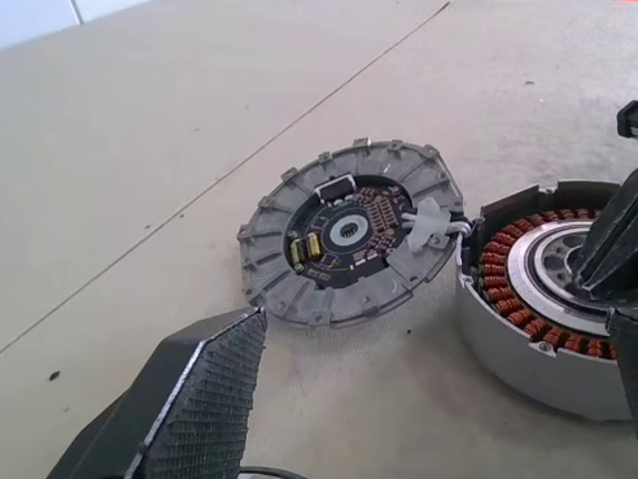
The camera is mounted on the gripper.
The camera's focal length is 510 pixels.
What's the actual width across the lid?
About 3.5 inches across.
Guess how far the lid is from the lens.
Looks like 7.5 inches.
